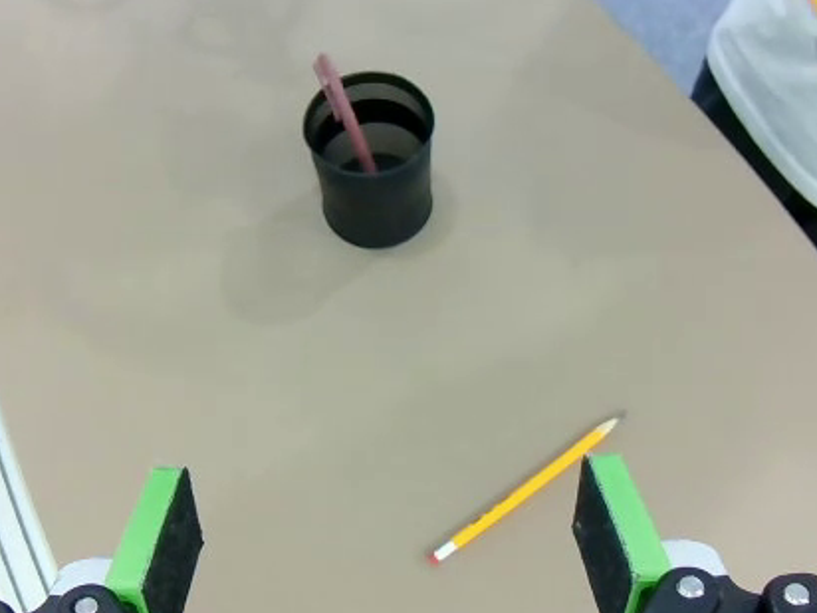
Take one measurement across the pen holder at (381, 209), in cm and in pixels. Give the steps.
Real size ≈ 12.2 cm
Edge pixels: (368, 72), (368, 246)
Size in pixels = 246 − 72 = 174 px
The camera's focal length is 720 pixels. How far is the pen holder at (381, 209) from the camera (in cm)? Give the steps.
Depth = focal length × real size / size in pixels = 720 × 12.2 / 174 = 50.5 cm
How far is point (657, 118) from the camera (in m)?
0.552
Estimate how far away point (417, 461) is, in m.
0.452
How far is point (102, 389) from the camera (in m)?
0.485
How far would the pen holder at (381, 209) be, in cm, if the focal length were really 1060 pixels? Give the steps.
Depth = focal length × real size / size in pixels = 1060 × 12.2 / 174 = 74.3 cm
